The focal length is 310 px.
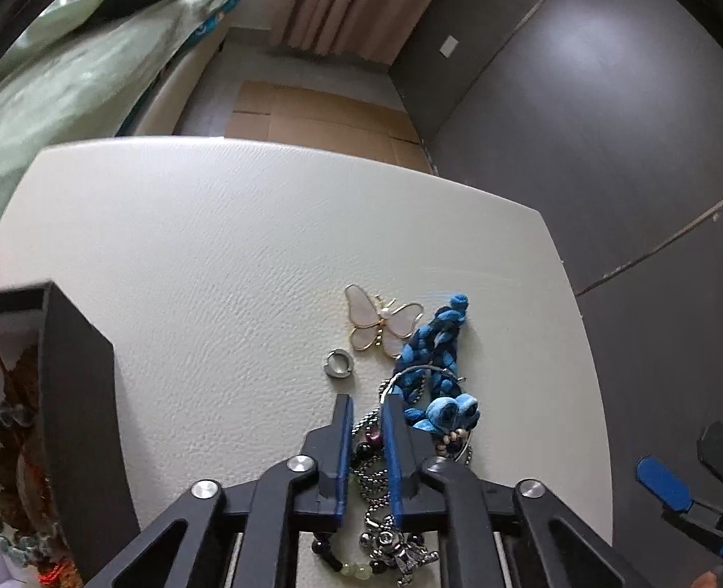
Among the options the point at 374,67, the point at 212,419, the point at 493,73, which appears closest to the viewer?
the point at 212,419

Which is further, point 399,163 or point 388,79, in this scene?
point 388,79

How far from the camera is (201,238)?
0.134 metres

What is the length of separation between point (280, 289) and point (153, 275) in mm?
60

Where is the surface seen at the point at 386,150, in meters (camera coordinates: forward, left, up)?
(0.962, -0.081, 0.477)

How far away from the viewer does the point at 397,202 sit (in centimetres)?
19.3

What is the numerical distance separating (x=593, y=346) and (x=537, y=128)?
521mm

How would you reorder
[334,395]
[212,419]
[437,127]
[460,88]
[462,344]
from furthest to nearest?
[437,127] > [460,88] > [462,344] > [334,395] > [212,419]

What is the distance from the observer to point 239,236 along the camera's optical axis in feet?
0.466

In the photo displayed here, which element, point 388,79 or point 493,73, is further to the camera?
point 388,79

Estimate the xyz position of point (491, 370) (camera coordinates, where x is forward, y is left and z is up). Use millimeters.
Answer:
(164, -74, -43)

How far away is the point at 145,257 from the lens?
0.119 metres

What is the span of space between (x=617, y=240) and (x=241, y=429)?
0.642 m

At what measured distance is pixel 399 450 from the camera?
0.275 feet

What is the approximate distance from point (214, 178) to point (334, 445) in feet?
0.481

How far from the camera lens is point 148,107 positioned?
37.3 centimetres

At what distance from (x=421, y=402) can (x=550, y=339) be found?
0.412 feet

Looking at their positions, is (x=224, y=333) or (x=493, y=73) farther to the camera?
(x=493, y=73)

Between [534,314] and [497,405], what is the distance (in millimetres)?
80

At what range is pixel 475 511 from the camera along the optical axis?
0.055m

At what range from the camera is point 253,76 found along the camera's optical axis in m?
0.935

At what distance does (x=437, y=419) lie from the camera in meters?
0.114

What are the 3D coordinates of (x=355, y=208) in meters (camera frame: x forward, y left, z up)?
(0.177, 0.004, 0.049)
